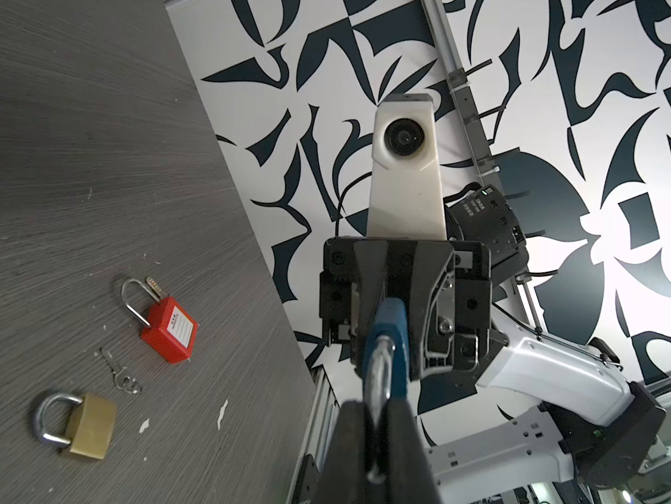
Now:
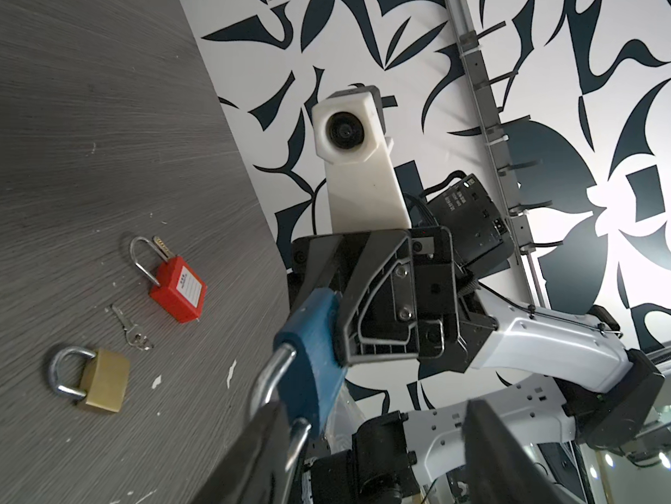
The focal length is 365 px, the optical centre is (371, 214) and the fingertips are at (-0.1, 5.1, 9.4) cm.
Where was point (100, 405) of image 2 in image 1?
[84, 453]
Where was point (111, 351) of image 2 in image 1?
[98, 396]
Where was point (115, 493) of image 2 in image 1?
out of view
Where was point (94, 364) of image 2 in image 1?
[80, 410]
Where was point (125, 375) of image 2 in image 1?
[112, 420]
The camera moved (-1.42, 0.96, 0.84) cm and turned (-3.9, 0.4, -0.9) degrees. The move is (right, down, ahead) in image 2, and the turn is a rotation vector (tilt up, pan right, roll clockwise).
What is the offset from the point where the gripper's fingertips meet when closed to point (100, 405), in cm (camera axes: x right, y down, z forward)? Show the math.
Same point in image 1: (84, 453)
Lens distortion: small
With the camera's turn undone = (84, 453) rotated by (3.9, -0.4, 0.9) degrees = (88, 416)
Parallax in x = 88 − 100 = -12 px
Pixels from centre = 88 − 371 = -283 px
Depth = (focal length × move right − pixels from centre × move ahead) / parallax = (365 × (-1.42) − (-283) × 0.84) / (-12) = (-518.3 − (-237.72)) / (-12) = -280.58 / (-12) = 23.4 cm
Right of the camera ≈ -17.5 cm
Down from the camera ≈ 11.4 cm
Offset = (right, down, depth) − fingertips = (-17.5, 11.4, 23.4) − (-0.1, 5.1, 9.4) = (-17.4, 6.3, 14.0) cm
Between the fingers? no
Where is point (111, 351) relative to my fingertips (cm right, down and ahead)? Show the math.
Same point in image 1: (98, 396)
Lens distortion: small, but non-square pixels can throw off triangulation
Estimated depth ≈ 25.5 cm
Right of the camera ≈ -18.3 cm
Down from the camera ≈ 9.0 cm
Offset = (right, down, depth) − fingertips = (-18.3, 9.0, 25.5) − (-0.1, 5.1, 9.4) = (-18.2, 3.9, 16.1) cm
Between the fingers? no
